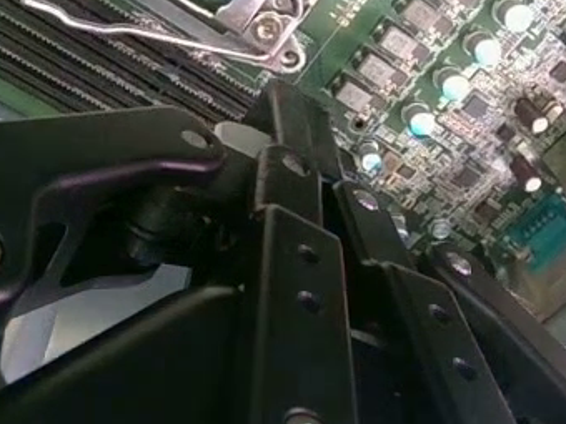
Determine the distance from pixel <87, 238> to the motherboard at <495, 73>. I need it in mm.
152 mm.

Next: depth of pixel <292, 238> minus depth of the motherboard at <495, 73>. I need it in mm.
-114 mm.

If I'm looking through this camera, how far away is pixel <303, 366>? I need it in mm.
74 mm.

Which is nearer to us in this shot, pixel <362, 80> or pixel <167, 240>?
Pixel <167, 240>.

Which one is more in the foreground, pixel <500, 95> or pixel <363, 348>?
Pixel <363, 348>.

